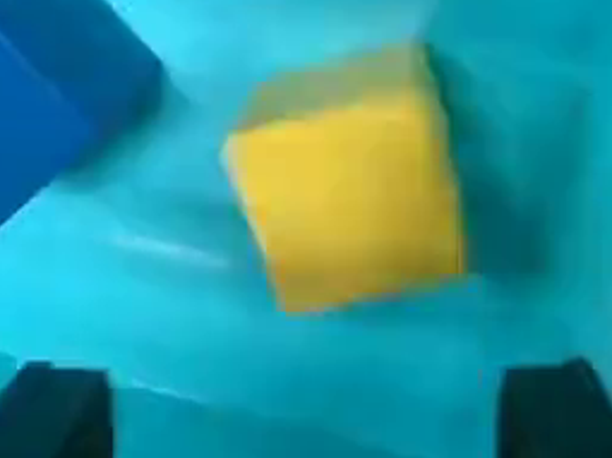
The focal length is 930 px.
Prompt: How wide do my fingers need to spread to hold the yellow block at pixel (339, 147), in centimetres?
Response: Probably around 4.9 cm.

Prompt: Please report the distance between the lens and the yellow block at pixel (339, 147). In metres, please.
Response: Somewhere near 0.209 m.

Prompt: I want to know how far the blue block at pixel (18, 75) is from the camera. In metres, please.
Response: Somewhere near 0.222 m.

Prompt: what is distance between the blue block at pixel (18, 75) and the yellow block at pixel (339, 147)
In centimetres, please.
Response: That's roughly 8.0 cm.

